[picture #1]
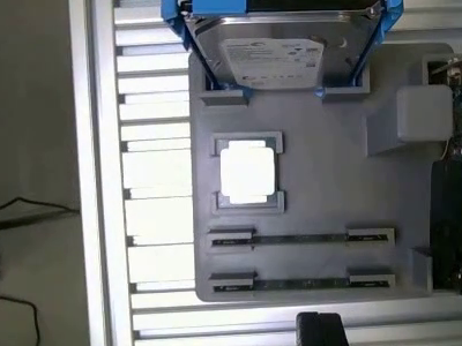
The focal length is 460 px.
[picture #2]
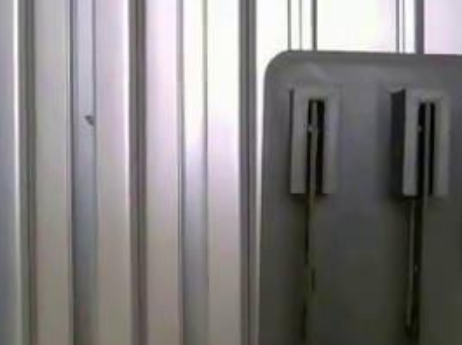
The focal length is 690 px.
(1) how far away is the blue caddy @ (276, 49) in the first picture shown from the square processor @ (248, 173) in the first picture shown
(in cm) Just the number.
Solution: 11.7
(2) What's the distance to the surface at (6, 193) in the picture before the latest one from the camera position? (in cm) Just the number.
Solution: 132.8
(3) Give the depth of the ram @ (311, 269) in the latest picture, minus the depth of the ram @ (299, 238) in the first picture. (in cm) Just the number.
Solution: -12.3
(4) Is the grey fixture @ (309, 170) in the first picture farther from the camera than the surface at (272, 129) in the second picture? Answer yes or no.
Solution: yes
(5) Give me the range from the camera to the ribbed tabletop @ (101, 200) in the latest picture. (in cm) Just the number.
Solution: 25.4
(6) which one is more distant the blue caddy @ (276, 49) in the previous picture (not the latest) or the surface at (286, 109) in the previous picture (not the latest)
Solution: surface at (286, 109) in the previous picture (not the latest)
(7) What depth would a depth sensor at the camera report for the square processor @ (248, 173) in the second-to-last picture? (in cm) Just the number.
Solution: 35.8
